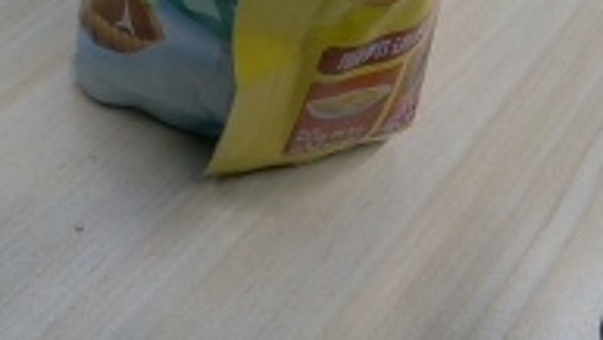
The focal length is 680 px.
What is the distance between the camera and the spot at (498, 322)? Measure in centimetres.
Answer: I'd estimate 14cm.
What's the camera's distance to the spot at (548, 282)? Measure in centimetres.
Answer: Around 14cm.
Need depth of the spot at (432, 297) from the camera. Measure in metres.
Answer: 0.14m from the camera.
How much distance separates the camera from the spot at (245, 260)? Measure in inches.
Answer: The camera is 5in from the spot at (245, 260).
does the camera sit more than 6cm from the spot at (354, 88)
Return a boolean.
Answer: True
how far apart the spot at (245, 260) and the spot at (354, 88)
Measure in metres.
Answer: 0.04m
